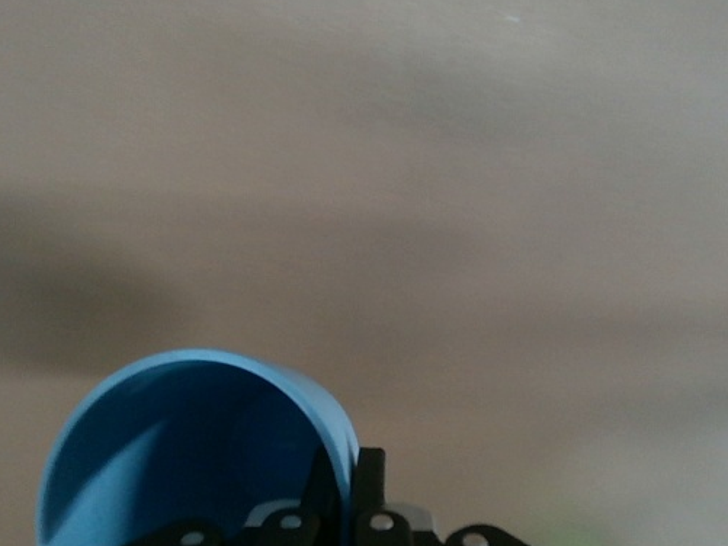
Checking: how far is the cup at column 164, row 474 from the surface at column 395, row 481?
=> 30.2cm
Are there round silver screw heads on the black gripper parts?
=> Yes, there are several.
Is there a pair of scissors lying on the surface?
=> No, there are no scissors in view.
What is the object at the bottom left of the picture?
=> A blue cup.
Tell me which of the cup at column 164, row 474 and the surface at column 276, row 532 sits nearer to the lens.
=> the surface at column 276, row 532
